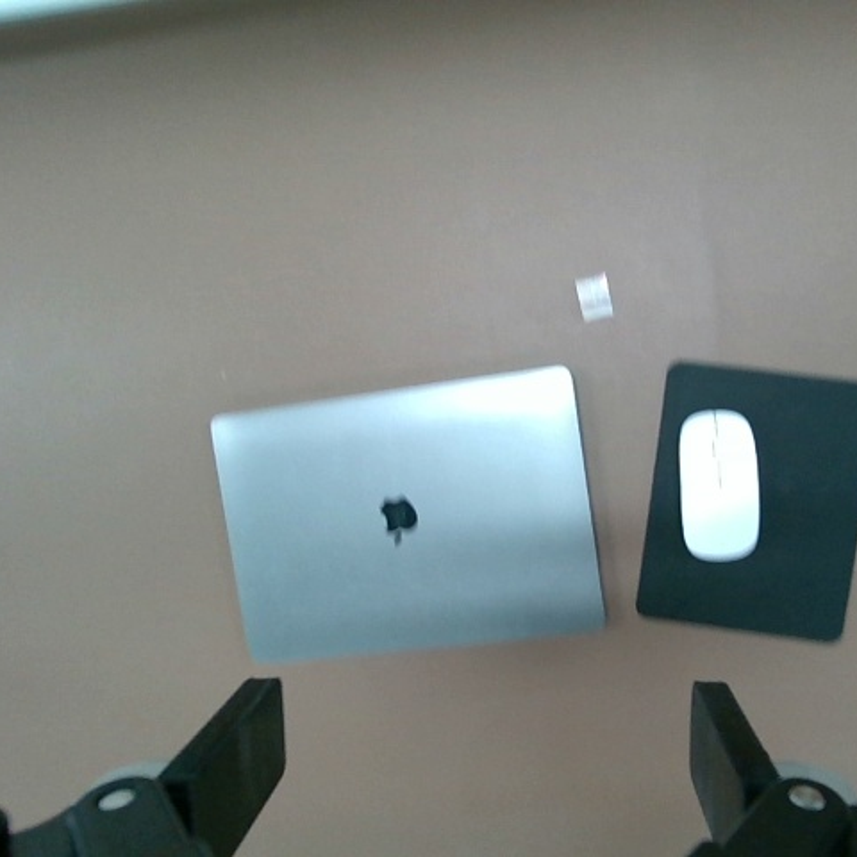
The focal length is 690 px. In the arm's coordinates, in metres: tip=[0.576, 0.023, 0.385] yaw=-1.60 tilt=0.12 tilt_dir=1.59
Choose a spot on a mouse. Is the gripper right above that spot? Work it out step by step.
Mouse: pixel (715, 441)
Spot straight below the gripper: (577, 469)
Gap right in the picture ≈ 0.105 m
Gap up in the picture ≈ 0.020 m
Picture right, in the arm's axes = (cos(yaw), sin(yaw)) = (cos(-1.60), sin(-1.60)) = (-0.029, -1.000)
Picture up, in the arm's axes = (-sin(yaw), cos(yaw)) = (1.000, -0.029)
Move = gap right × picture right + gap up × picture up = 0.105 × (-0.029, -1.000) + 0.020 × (1.000, -0.029) = (0.017, -0.106) m
Target = tip + move = (0.576, 0.023) + (0.017, -0.106) = (0.593, -0.083) m
Distance to move = √(0.017² + (-0.106)²) = 0.107 m
Lined up (within 0.02 m)? 0.107 ≥ 0.02, so no
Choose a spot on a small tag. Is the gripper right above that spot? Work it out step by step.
Small tag: pixel (591, 290)
Spot straight below the gripper: (577, 469)
Gap right in the picture ≈ 0.013 m
Gap up in the picture ≈ 0.138 m
Picture right, in the arm's axes = (cos(yaw), sin(yaw)) = (cos(-1.60), sin(-1.60)) = (-0.029, -1.000)
Picture up, in the arm's axes = (-sin(yaw), cos(yaw)) = (1.000, -0.029)
Move = gap right × picture right + gap up × picture up = 0.013 × (-0.029, -1.000) + 0.138 × (1.000, -0.029) = (0.138, -0.017) m
Target = tip + move = (0.576, 0.023) + (0.138, -0.017) = (0.714, 0.006) m
Distance to move = √(0.138² + (-0.017)²) = 0.139 m
Lined up (within 0.02 m)? 0.139 ≥ 0.02, so no
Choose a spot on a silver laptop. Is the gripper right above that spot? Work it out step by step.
Silver laptop: pixel (416, 516)
Spot straight below the gripper: (577, 469)
Gap right in the picture ≈ -0.129 m
Gap up in the picture ≈ -0.037 m
Picture right, in the arm's axes = (cos(yaw), sin(yaw)) = (cos(-1.60), sin(-1.60)) = (-0.029, -1.000)
Picture up, in the arm's axes = (-sin(yaw), cos(yaw)) = (1.000, -0.029)
Move = gap right × picture right + gap up × picture up = -0.129 × (-0.029, -1.000) + (-0.037) × (1.000, -0.029) = (-0.033, 0.130) m
Target = tip + move = (0.576, 0.023) + (-0.033, 0.130) = (0.543, 0.153) m
Distance to move = √((-0.033)² + 0.130²) = 0.134 m
Lined up (within 0.02 m)? 0.134 ≥ 0.02, so no
